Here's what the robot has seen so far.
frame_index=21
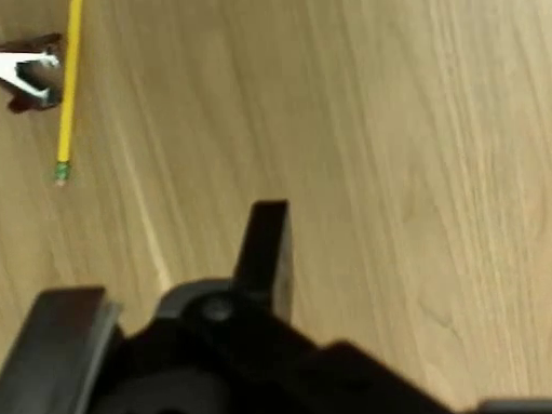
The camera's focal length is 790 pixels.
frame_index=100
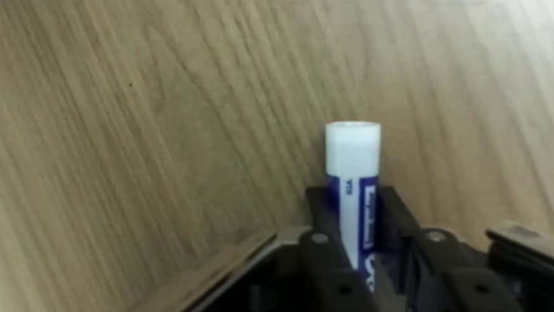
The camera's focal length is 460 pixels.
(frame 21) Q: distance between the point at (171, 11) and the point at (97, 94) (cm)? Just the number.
8.0

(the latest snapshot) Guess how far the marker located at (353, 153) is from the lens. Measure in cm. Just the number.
16.1

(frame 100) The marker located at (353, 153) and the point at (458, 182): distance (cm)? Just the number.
4.1

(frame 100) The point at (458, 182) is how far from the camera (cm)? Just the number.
16.9

